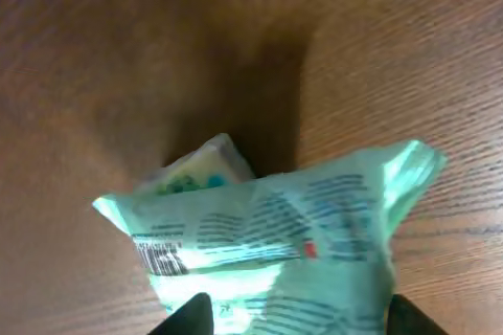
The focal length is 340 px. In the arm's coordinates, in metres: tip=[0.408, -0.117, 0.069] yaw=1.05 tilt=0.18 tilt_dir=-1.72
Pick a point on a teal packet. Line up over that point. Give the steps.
Teal packet: at (280, 251)
Where the gripper would land: (297, 306)
Error right in the image ≈ -0.006 m
Error up in the image ≈ 0.011 m
Image right, in the arm's axes = (cos(yaw), sin(yaw)) = (cos(1.05), sin(1.05)) = (0.498, 0.867)
Image up, in the arm's axes = (-sin(yaw), cos(yaw)) = (-0.867, 0.498)
Move = error right × image right + error up × image up = -0.006 × (0.498, 0.867) + 0.011 × (-0.867, 0.498) = (-0.013, 0.000) m
Goal = tip + move = (0.408, -0.117) + (-0.013, 0.000) = (0.395, -0.117) m
Distance to move = √((-0.013)² + 0.000²) = 0.013 m
Already lined up (within 0.02 m)? 0.013 < 0.02, so yes
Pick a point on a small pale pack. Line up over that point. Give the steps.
Small pale pack: at (201, 168)
Where the gripper would land: (297, 306)
Error right in the image ≈ -0.047 m
Error up in the image ≈ 0.019 m
Image right, in the arm's axes = (cos(yaw), sin(yaw)) = (cos(1.05), sin(1.05)) = (0.498, 0.867)
Image up, in the arm's axes = (-sin(yaw), cos(yaw)) = (-0.867, 0.498)
Move = error right × image right + error up × image up = -0.047 × (0.498, 0.867) + 0.019 × (-0.867, 0.498) = (-0.040, -0.031) m
Goal = tip + move = (0.408, -0.117) + (-0.040, -0.031) = (0.368, -0.148) m
Distance to move = √((-0.040)² + (-0.031)²) = 0.051 m
Already lined up (within 0.02 m)? 0.051 ≥ 0.02, so no
